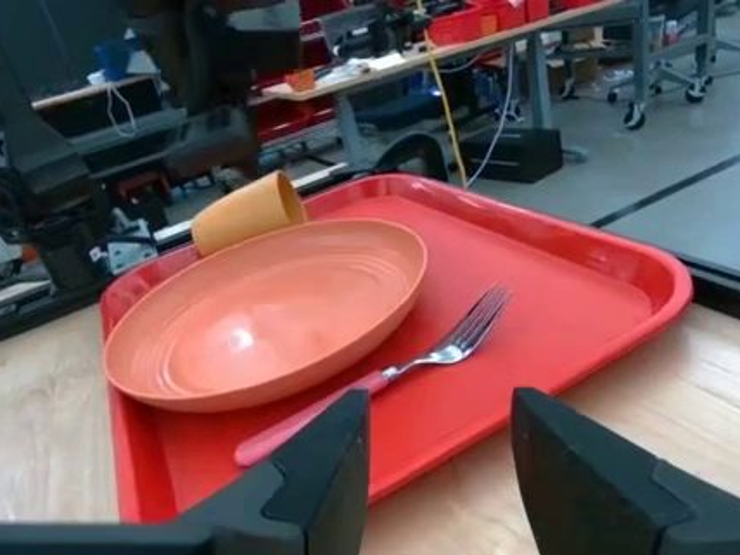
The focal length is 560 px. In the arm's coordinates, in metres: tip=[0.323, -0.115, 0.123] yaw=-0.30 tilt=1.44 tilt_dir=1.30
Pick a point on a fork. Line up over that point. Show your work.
Fork: pixel (457, 346)
Where the gripper would land: below the image
Error right in the image ≈ 0.007 m
Error up in the image ≈ 0.215 m
Image right, in the arm's axes = (cos(yaw), sin(yaw)) = (cos(-0.30), sin(-0.30)) = (0.955, -0.296)
Image up, in the arm's axes = (-sin(yaw), cos(yaw)) = (0.296, 0.955)
Move = error right · image right + error up · image up = 0.007 · (0.955, -0.296) + 0.215 · (0.296, 0.955) = (0.070, 0.203) m
Goal = tip + move = (0.323, -0.115) + (0.070, 0.203) = (0.393, 0.088) m
Length of the move = √(0.070² + 0.203²) = 0.215 m
Lined up already (within 0.02 m)? 0.215 ≥ 0.02, so no
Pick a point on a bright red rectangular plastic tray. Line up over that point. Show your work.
Bright red rectangular plastic tray: pixel (599, 286)
Where the gripper would land: below the image
Error right in the image ≈ 0.110 m
Error up in the image ≈ 0.256 m
Image right, in the arm's axes = (cos(yaw), sin(yaw)) = (cos(-0.30), sin(-0.30)) = (0.955, -0.296)
Image up, in the arm's axes = (-sin(yaw), cos(yaw)) = (0.296, 0.955)
Move = error right · image right + error up · image up = 0.110 · (0.955, -0.296) + 0.256 · (0.296, 0.955) = (0.181, 0.212) m
Goal = tip + move = (0.323, -0.115) + (0.181, 0.212) = (0.504, 0.097) m
Length of the move = √(0.181² + 0.212²) = 0.279 m
Lined up already (within 0.02 m)? 0.279 ≥ 0.02, so no
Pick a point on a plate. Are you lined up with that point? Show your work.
Plate: pixel (280, 310)
Where the gripper would land: below the image
Error right in the image ≈ -0.126 m
Error up in the image ≈ 0.316 m
Image right, in the arm's axes = (cos(yaw), sin(yaw)) = (cos(-0.30), sin(-0.30)) = (0.955, -0.296)
Image up, in the arm's axes = (-sin(yaw), cos(yaw)) = (0.296, 0.955)
Move = error right · image right + error up · image up = -0.126 · (0.955, -0.296) + 0.316 · (0.296, 0.955) = (-0.027, 0.339) m
Goal = tip + move = (0.323, -0.115) + (-0.027, 0.339) = (0.296, 0.224) m
Length of the move = √((-0.027)² + 0.339²) = 0.340 m
Lined up (within 0.02 m)? 0.340 ≥ 0.02, so no
